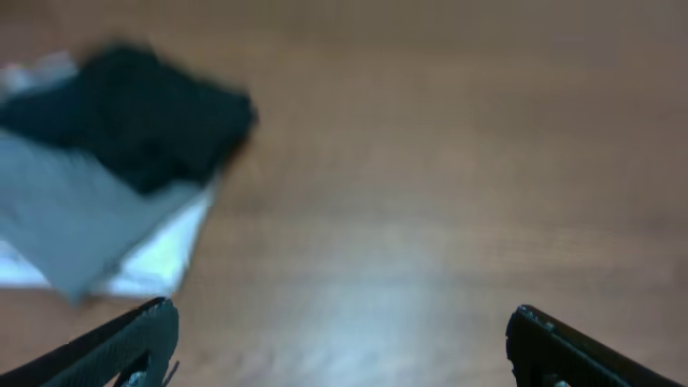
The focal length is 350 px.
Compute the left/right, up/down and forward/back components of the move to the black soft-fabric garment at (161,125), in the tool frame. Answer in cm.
You'd move 19.9 cm left, 2.6 cm down and 30.0 cm forward.
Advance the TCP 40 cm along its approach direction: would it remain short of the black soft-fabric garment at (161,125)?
no
